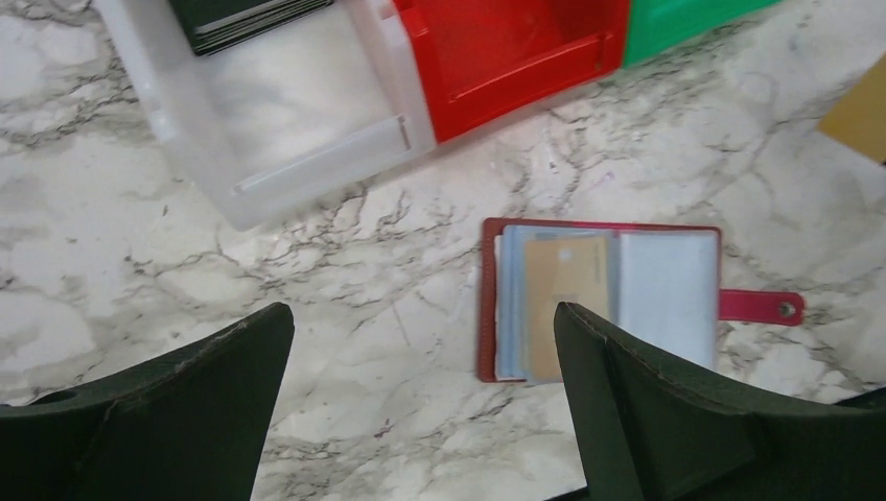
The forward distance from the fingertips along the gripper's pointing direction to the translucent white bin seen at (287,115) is 6.4 inches.
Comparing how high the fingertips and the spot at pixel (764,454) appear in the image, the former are higher.
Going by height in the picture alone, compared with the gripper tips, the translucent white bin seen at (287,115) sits higher.
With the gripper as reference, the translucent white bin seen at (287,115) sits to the left.
